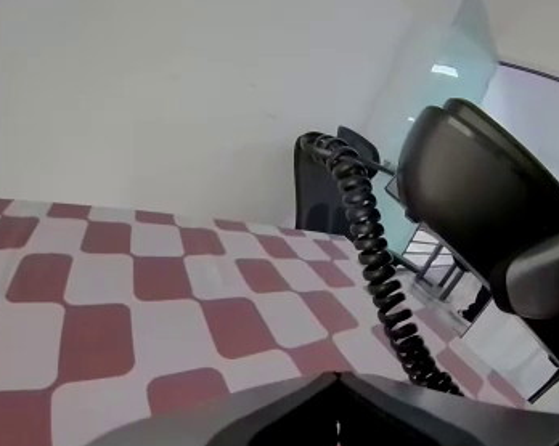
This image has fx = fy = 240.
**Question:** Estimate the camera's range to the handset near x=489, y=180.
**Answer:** 0.07 m

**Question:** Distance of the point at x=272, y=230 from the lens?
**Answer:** 0.53 m

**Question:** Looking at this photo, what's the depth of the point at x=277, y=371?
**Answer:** 0.21 m

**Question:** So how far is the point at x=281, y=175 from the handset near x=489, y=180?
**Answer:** 1.10 m

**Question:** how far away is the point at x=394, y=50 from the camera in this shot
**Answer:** 1.05 m

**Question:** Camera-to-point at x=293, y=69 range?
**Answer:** 0.93 m

